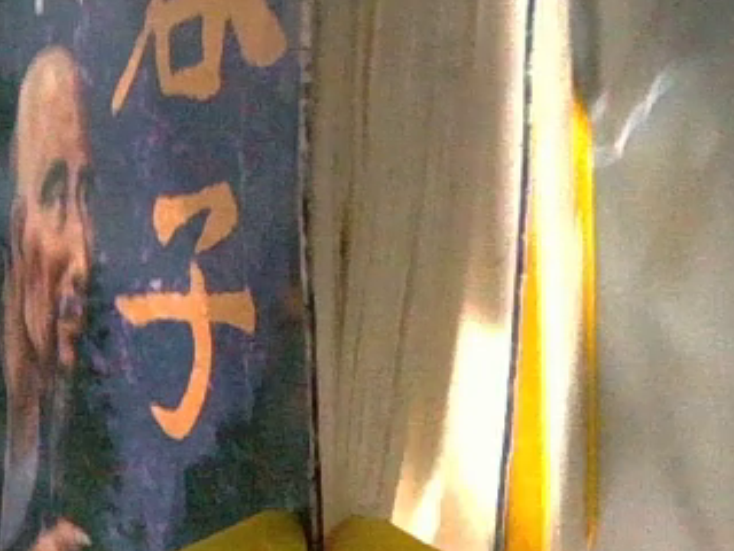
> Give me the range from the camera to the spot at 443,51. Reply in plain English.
From the lens, the spot at 443,51 is about 104 mm away.
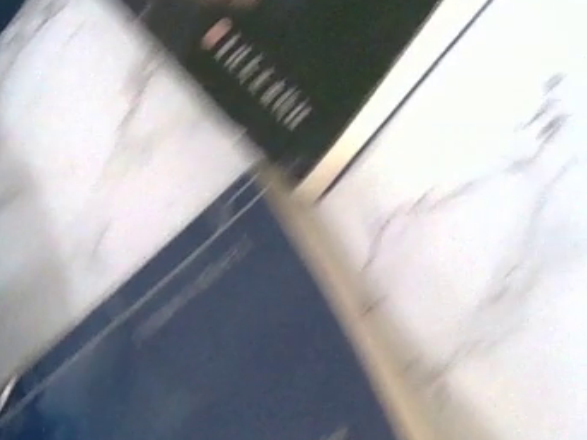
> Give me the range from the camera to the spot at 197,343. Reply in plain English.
From the lens, the spot at 197,343 is about 201 mm away.
